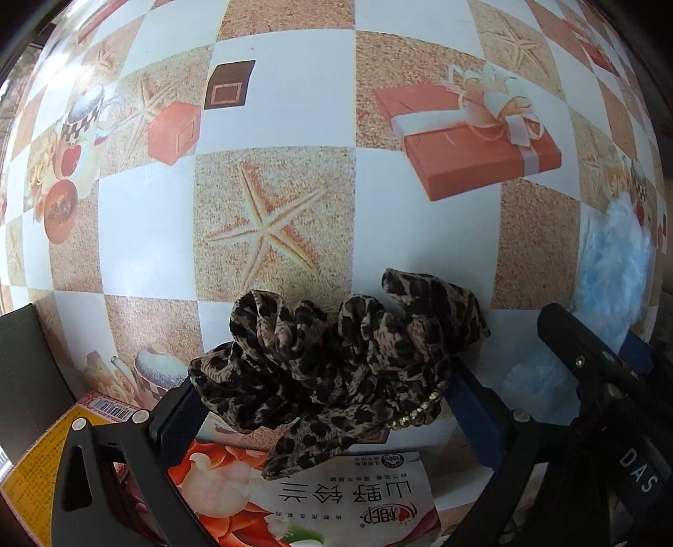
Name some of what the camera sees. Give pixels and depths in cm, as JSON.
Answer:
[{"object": "patterned tablecloth", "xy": [143, 227], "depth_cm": 9.1}, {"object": "leopard scrunchie", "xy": [337, 362], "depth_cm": 8.0}]

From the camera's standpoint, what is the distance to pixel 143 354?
107mm

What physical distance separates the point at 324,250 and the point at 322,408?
0.187 feet

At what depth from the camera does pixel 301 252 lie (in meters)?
0.10

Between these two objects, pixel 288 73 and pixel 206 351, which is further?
pixel 206 351

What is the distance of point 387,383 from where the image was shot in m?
0.08

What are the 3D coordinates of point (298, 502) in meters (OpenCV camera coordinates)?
(-0.014, 0.096, 0.085)

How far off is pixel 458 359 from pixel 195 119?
5.87 inches

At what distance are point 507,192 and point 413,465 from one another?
140 millimetres

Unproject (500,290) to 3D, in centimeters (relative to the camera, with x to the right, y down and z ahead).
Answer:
(7.6, 0.2, 9.8)

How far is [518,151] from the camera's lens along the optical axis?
3.24 inches

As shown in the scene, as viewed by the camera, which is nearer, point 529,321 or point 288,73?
point 288,73

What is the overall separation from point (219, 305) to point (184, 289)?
0.02m

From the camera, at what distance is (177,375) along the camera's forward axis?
109mm

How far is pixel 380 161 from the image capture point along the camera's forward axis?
0.283 feet

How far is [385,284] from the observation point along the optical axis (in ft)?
0.26

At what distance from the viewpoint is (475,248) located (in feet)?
0.31
